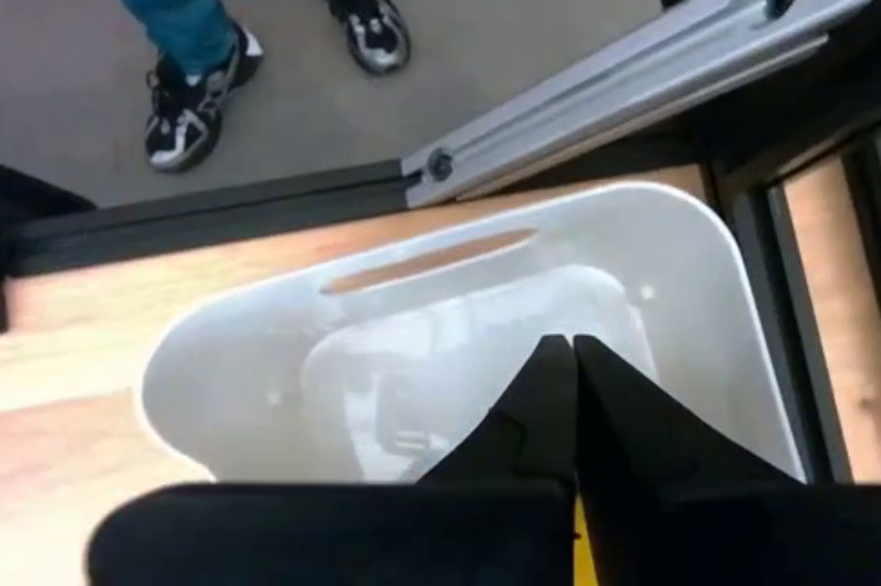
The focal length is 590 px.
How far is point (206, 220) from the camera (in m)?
0.211
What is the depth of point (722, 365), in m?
0.152
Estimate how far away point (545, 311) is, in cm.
20.2
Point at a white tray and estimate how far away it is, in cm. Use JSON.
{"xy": [696, 296], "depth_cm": 15.7}
